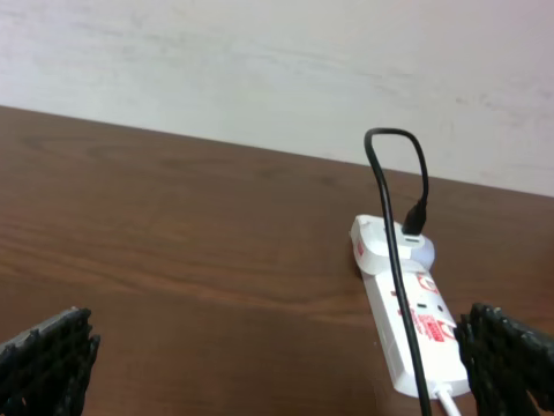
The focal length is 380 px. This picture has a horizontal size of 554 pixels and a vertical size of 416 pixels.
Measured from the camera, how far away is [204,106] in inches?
23.02

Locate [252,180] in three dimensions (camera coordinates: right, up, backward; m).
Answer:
(-0.034, 0.037, -0.513)

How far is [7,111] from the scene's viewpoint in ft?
1.897

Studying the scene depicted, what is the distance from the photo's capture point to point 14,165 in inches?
18.01

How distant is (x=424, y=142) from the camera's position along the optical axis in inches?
24.06

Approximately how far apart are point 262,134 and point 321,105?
4.07 inches

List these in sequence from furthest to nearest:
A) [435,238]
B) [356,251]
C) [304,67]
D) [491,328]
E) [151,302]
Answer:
[304,67] > [435,238] > [356,251] > [151,302] > [491,328]

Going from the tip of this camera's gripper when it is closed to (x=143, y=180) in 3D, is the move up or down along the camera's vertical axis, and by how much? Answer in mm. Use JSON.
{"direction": "up", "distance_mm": 69}

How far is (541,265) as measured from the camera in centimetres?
46.4

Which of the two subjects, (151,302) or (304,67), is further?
(304,67)

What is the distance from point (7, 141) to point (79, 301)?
34.5 centimetres

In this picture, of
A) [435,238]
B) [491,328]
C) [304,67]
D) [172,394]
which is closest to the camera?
[491,328]

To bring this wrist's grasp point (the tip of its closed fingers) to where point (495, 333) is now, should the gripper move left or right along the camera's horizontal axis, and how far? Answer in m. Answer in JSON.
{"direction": "right", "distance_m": 0.050}

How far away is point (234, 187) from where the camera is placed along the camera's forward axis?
1.608 ft

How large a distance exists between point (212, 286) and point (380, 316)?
0.485 ft

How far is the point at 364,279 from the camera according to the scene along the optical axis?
37.3cm

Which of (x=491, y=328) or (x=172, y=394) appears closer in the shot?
(x=491, y=328)

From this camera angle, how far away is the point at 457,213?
546mm

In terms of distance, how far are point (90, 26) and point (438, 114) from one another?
1.751 feet

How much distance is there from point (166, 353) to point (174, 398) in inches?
1.40

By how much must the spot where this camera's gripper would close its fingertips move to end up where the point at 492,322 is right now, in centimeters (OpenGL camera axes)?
(5.1, 0.9, 1.0)

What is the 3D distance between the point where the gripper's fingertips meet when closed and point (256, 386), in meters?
0.186

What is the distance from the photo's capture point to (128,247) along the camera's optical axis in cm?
35.9

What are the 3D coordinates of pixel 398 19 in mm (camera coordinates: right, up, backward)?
(168, 261, -517)

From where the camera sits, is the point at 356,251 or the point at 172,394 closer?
the point at 172,394

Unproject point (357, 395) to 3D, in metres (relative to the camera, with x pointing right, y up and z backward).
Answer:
(0.057, -0.132, -0.265)

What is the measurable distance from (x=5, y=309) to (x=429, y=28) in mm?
587
